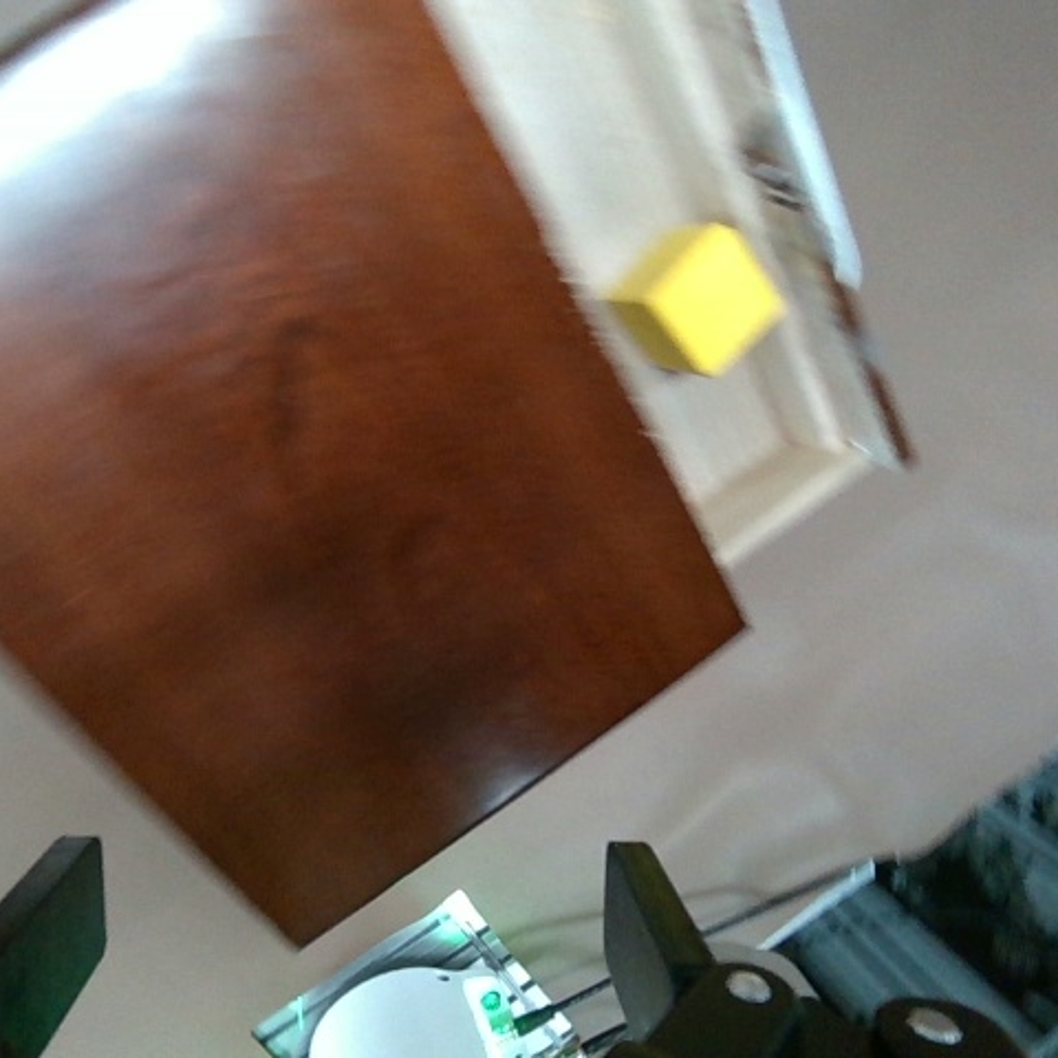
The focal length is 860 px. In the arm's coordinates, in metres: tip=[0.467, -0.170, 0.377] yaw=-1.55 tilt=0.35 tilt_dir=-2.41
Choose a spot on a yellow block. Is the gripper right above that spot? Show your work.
Yellow block: at (699, 298)
Where the gripper would land: (275, 551)
Error right in the picture ≈ 0.203 m
Error up in the picture ≈ 0.083 m
Picture right, in the arm's axes = (cos(yaw), sin(yaw)) = (cos(-1.55), sin(-1.55)) = (0.021, -1.000)
Picture up, in the arm's axes = (-sin(yaw), cos(yaw)) = (1.000, 0.021)
Move = error right × picture right + error up × picture up = 0.203 × (0.021, -1.000) + 0.083 × (1.000, 0.021) = (0.087, -0.201) m
New position = tip + move = (0.467, -0.170) + (0.087, -0.201) = (0.554, -0.371) m
Distance to move = √(0.087² + (-0.201)²) = 0.219 m
Lined up (within 0.02 m)? 0.219 ≥ 0.02, so no
